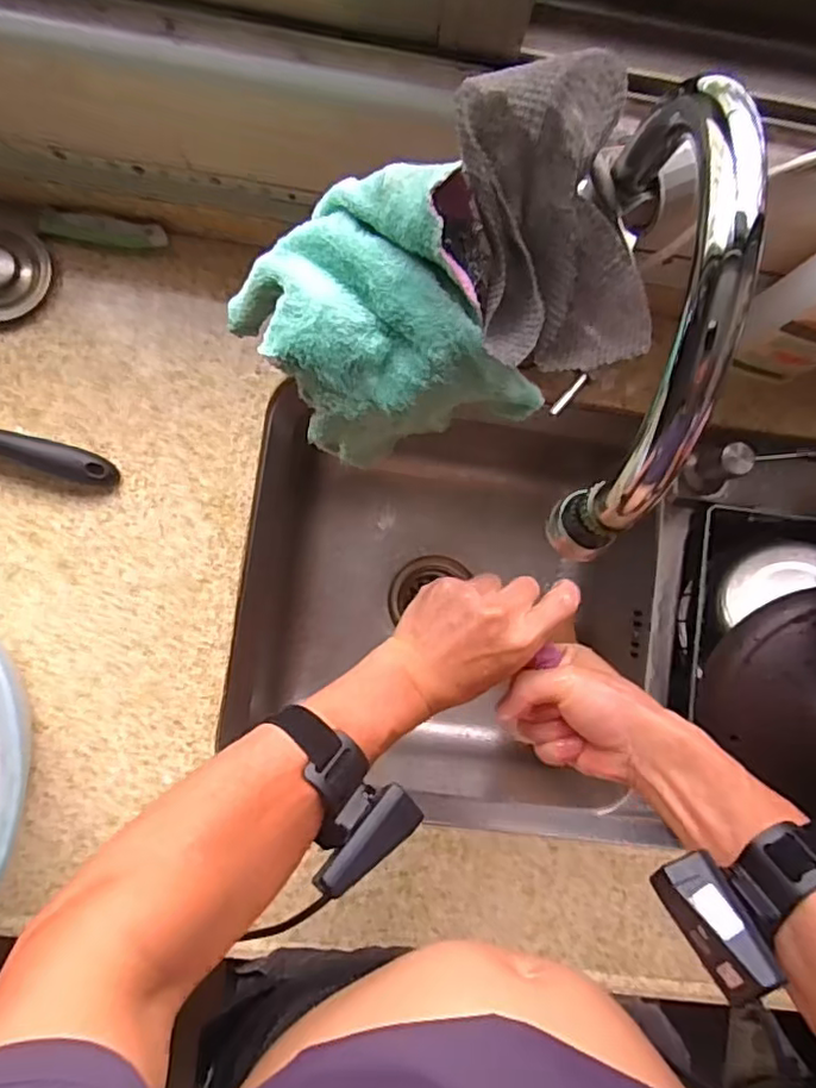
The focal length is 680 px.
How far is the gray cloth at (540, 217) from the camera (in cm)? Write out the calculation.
Opposite edges: (538, 59), (568, 371)
True size ≈ 15.0 cm
Size in pixels = √((568 − 538)² + (371 − 59)²) = 313 px
Depth = focal length × true size / size in pixels = 680 × 15.0 / 313 = 32.6 cm
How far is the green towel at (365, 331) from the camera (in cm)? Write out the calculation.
Opposite edges: (346, 178), (438, 432)
True size ≈ 15.0 cm
Size in pixels = √((438 − 346)² + (432 − 178)²) = 270 px
Depth = focal length × true size / size in pixels = 680 × 15.0 / 270 = 37.8 cm
